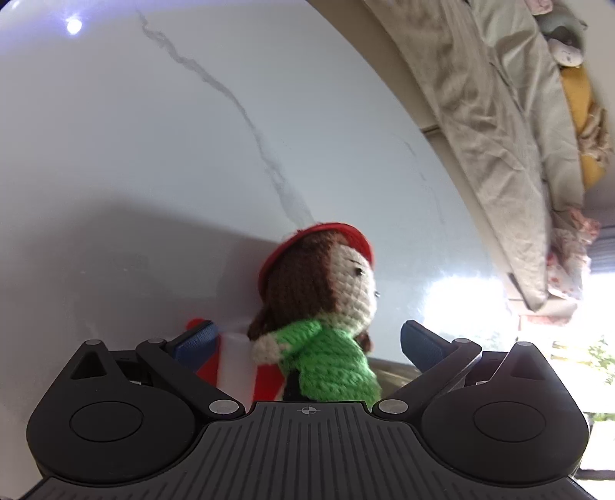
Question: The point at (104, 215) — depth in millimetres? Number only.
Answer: 125

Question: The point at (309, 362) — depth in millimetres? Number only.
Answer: 104

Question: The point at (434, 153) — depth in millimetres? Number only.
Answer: 350

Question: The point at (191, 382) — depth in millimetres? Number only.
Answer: 73

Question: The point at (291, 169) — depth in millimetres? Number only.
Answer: 202

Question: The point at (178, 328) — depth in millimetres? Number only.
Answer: 150

